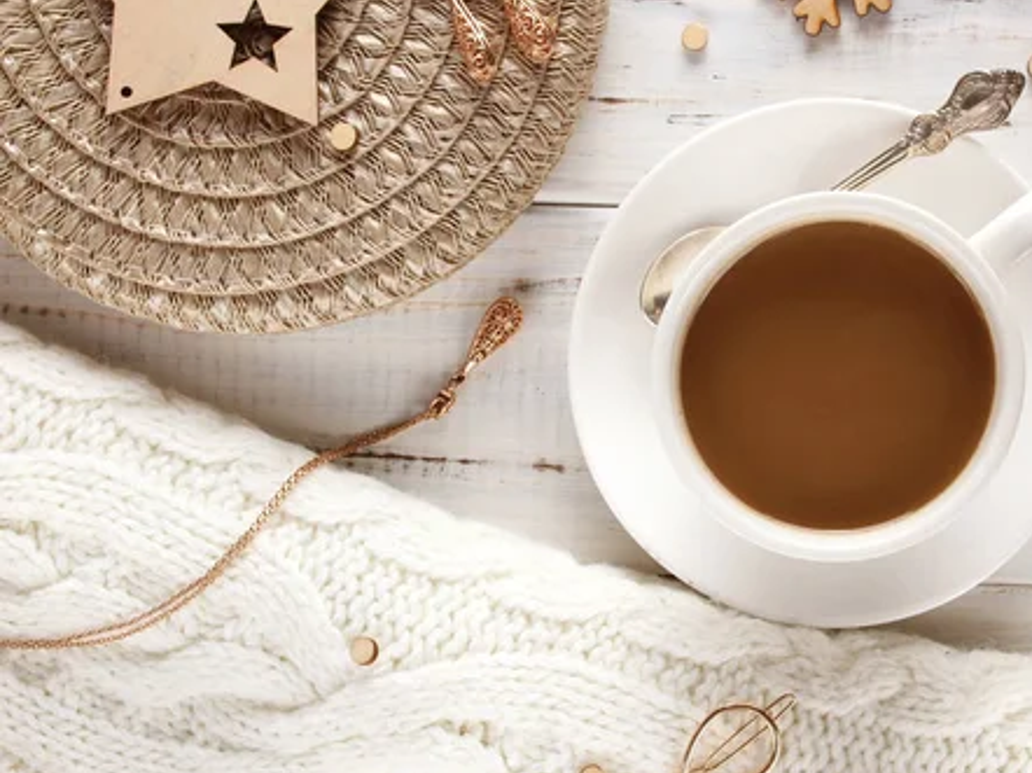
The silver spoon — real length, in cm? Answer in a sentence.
I'd put the silver spoon at 12.4 centimeters.

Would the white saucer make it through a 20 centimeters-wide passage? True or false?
True

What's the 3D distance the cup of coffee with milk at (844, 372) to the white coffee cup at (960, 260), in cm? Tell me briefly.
Close to 4.6 centimeters.

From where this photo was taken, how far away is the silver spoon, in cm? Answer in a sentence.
That's 56.7 centimeters.

